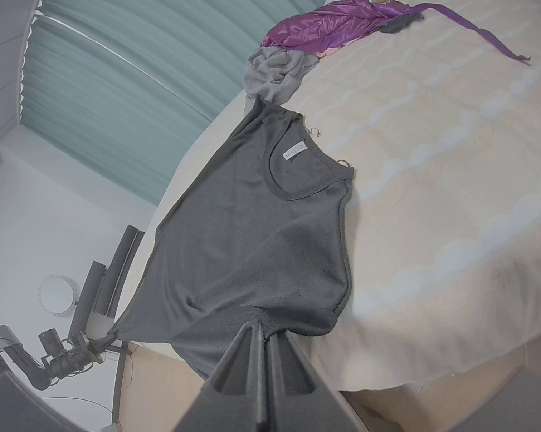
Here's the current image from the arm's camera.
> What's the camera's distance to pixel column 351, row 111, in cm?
19.6
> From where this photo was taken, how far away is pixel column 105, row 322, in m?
1.506
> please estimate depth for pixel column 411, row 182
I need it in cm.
11.2
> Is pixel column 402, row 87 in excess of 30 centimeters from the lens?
No
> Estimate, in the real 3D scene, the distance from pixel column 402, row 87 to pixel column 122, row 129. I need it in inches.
96.3
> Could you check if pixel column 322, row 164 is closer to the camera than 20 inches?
Yes
